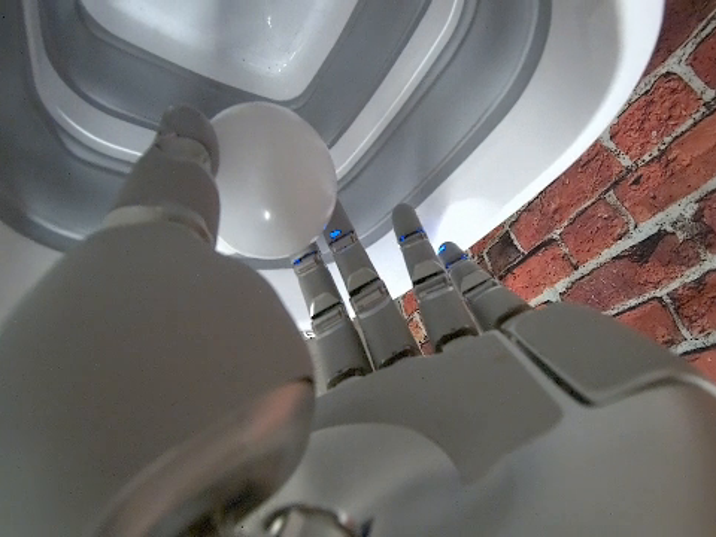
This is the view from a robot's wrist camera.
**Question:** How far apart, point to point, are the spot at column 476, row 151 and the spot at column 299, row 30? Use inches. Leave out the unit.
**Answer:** 6.4

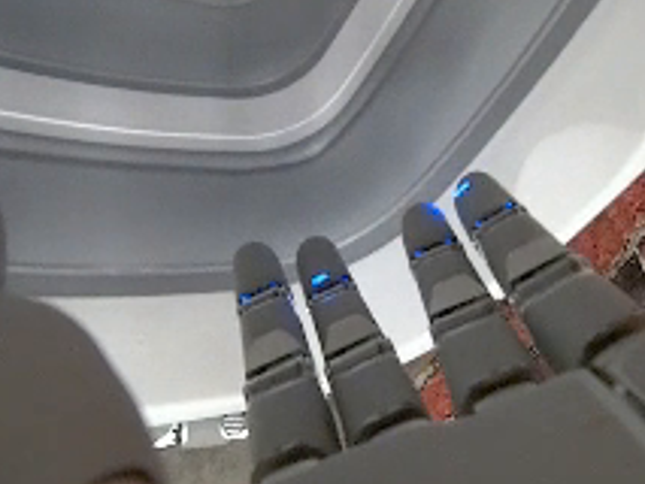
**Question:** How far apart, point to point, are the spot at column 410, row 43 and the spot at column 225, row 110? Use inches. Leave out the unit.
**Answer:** 3.1

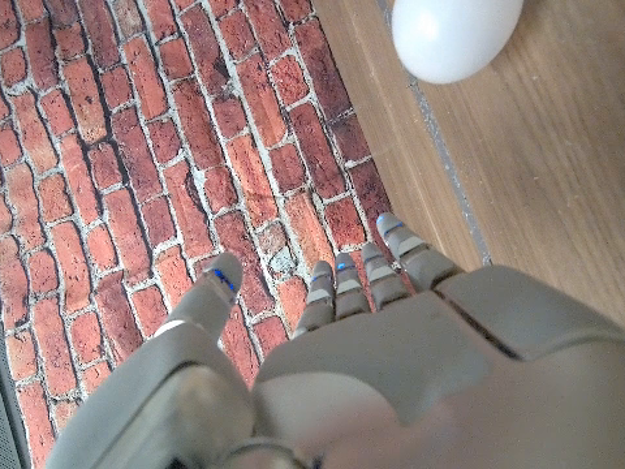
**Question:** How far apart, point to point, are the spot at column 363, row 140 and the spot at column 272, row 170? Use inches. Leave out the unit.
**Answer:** 7.1

